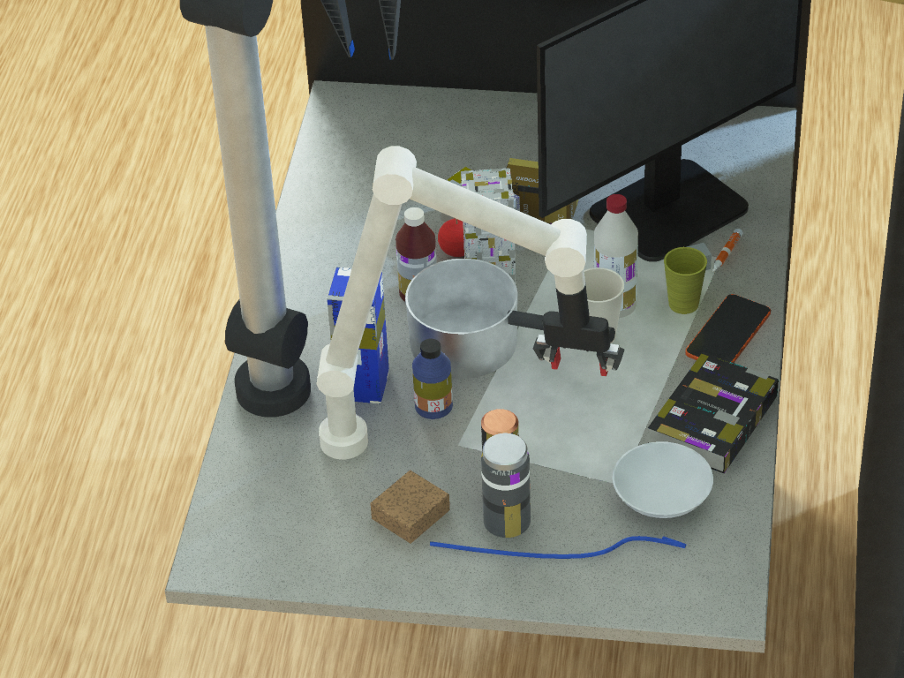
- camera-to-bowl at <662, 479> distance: 3.55 m.
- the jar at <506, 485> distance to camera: 3.40 m.
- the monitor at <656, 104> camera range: 3.80 m.
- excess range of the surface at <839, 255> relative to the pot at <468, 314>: 1.49 m.
